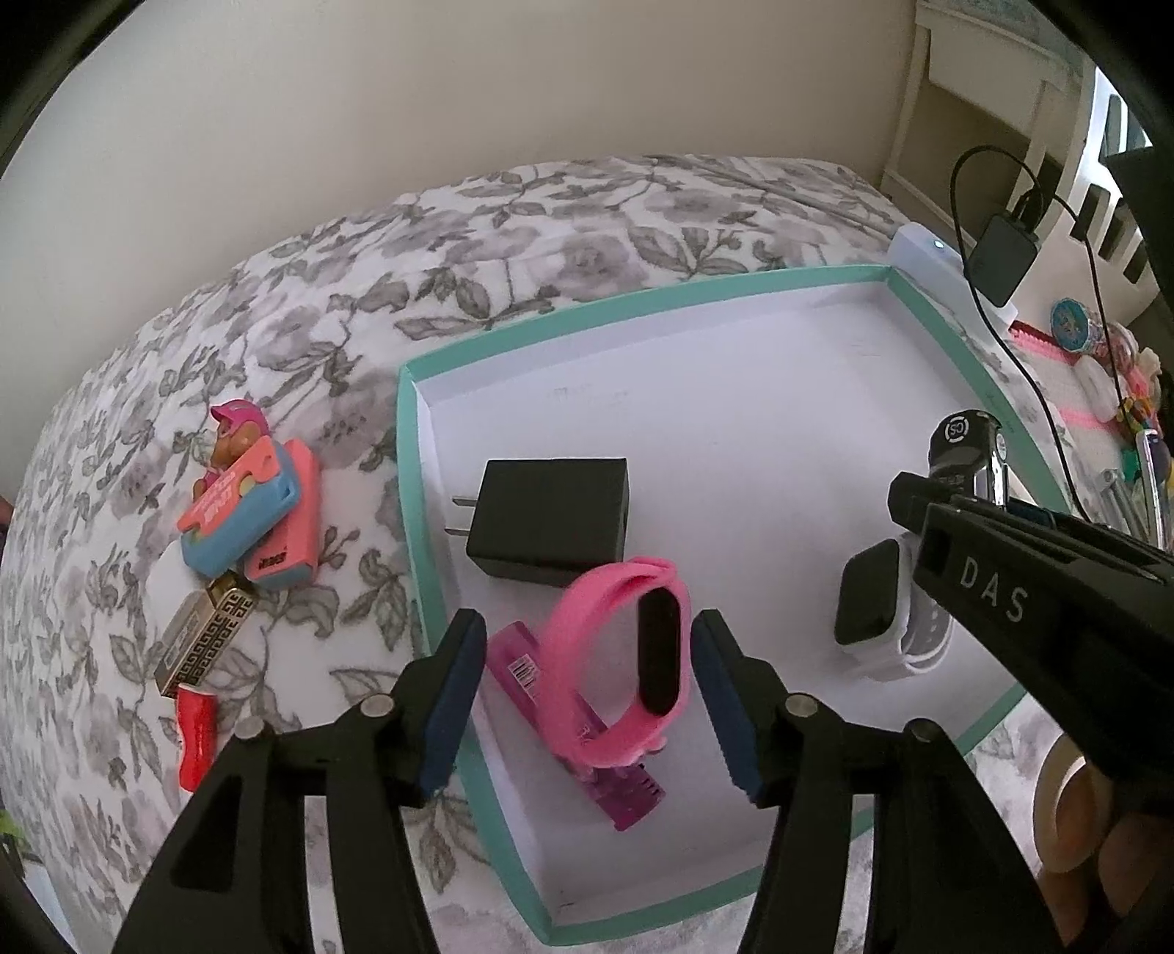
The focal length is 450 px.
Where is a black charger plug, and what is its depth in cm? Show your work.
Pixel: (551, 518)
Edge pixels: (471, 522), (626, 522)
Apparent span = 626 − 471 = 155 px
True span ≈ 5.2 cm
Depth = focal length × true span ÷ apparent span = 450 × 5.2 ÷ 155 = 15.1 cm
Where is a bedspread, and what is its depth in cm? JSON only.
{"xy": [309, 346], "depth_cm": 24.2}
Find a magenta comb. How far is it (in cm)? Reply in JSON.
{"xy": [625, 795], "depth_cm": 12.3}
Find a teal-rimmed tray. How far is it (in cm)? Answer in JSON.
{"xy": [408, 470], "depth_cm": 16.2}
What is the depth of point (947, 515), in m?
0.07
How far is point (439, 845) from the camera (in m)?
0.12
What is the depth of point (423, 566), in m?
0.15
